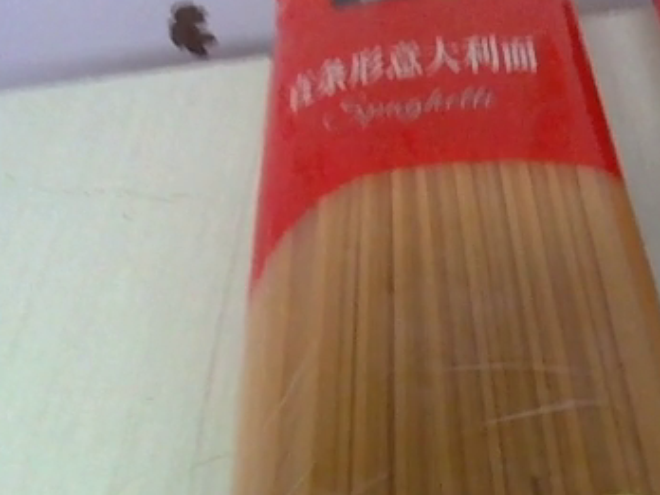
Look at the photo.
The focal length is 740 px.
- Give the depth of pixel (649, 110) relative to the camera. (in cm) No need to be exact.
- 19 cm.
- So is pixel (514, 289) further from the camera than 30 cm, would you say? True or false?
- false
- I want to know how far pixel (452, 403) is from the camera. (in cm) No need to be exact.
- It's 12 cm away.
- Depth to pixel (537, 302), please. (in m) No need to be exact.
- Somewhere near 0.13 m.
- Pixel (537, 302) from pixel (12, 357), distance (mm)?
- I'd say 129 mm.
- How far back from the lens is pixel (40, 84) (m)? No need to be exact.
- Somewhere near 0.57 m.
